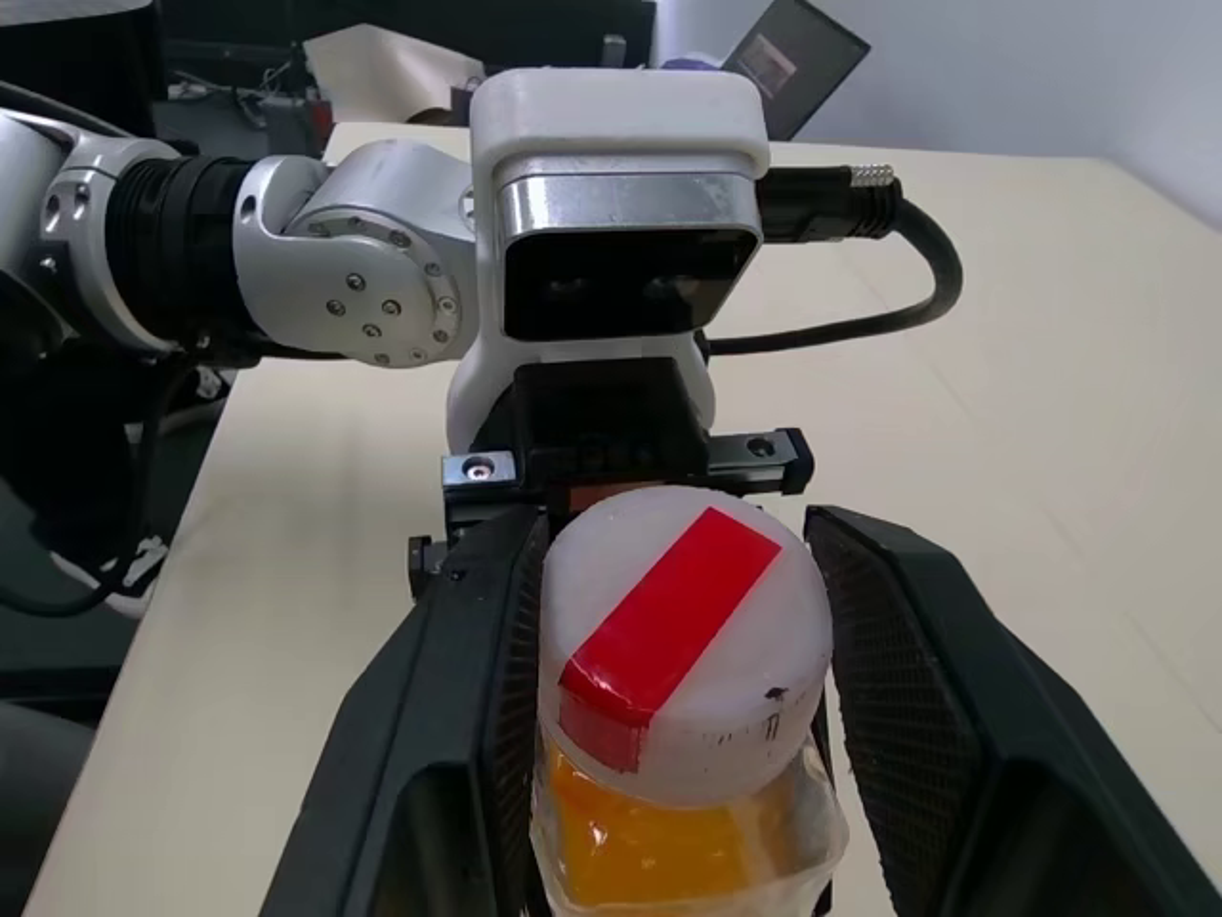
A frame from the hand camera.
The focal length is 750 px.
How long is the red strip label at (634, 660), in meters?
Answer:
It's about 0.034 m long.
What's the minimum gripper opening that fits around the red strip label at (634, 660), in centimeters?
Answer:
Just about 1.1 cm.
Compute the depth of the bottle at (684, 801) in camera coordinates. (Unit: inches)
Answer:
I'd estimate 3.4 in.
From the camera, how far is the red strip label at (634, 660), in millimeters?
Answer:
The depth is 83 mm.
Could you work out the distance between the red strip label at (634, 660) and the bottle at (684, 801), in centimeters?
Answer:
My estimate is 1.9 cm.
